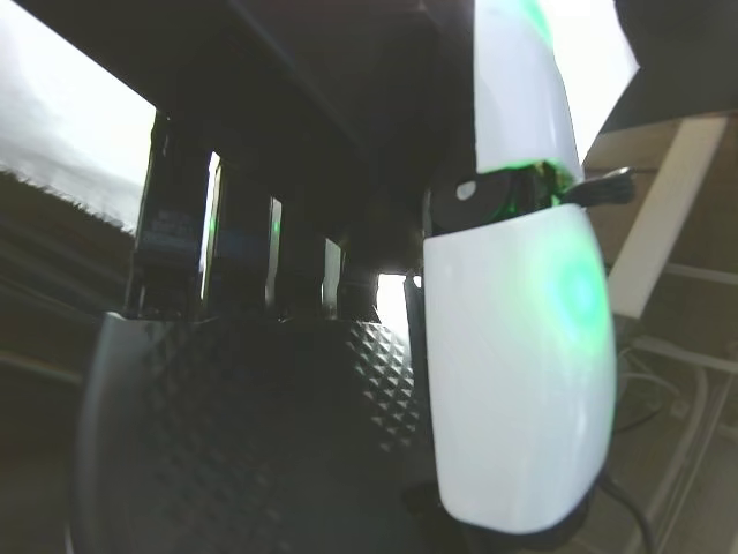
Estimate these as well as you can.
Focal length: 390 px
What distance separates point (716, 367) from the camera? Give it in feet.
Answer: 6.1ft
What's the camera's distance to point (707, 94)? Give it in feet.
Answer: 2.8ft
Is the distance from the camera to point (695, 291) smaller than the distance from the camera to point (683, 35)? Write 1 for yes and 0 for no.
Answer: 0
Can you tell how far point (702, 436) is from the camera? Give it in feet.
Answer: 6.0ft
Need depth of point (679, 436) from the camera. Give it in feet.
Answer: 6.1ft
Can you measure point (716, 367) to point (679, 436)? Give it in feet.
Answer: 1.3ft
Find the depth of point (722, 246). Give it in feet.
Answer: 6.3ft
